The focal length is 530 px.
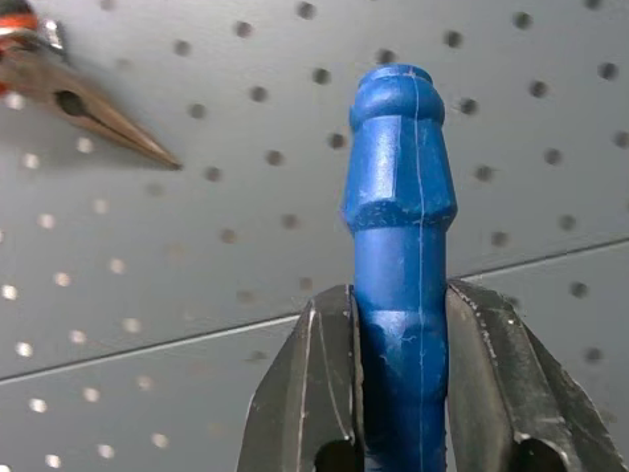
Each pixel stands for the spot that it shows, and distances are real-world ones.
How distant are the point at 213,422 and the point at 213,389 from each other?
0.53 inches

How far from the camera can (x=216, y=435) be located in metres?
0.20

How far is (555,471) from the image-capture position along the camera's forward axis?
0.191ft

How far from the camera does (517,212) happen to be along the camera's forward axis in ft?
0.58

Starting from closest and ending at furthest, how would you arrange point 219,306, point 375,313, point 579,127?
1. point 375,313
2. point 579,127
3. point 219,306

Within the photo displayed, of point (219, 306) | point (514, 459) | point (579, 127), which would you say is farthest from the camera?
point (219, 306)

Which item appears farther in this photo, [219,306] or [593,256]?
[219,306]

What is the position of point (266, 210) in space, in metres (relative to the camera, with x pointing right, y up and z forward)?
(-0.017, 0.009, 0.194)

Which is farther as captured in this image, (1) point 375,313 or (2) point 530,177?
(2) point 530,177

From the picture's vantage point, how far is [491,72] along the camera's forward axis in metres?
0.17

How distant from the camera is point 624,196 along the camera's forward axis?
0.17 meters

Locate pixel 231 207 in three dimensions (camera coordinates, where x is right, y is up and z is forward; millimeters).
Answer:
(-30, 10, 196)

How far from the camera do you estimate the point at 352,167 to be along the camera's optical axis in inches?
3.85

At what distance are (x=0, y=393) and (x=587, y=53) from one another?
0.26 meters

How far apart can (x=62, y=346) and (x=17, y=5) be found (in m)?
0.12

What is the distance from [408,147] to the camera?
3.63 inches

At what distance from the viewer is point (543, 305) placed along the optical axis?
6.93 inches

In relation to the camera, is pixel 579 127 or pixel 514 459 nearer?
pixel 514 459

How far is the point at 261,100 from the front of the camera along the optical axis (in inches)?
7.52

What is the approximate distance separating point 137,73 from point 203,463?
0.15 metres

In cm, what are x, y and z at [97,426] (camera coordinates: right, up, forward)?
(-8.8, -7.7, 21.5)

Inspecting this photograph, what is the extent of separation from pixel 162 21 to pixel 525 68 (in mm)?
129

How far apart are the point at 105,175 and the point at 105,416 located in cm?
9.7
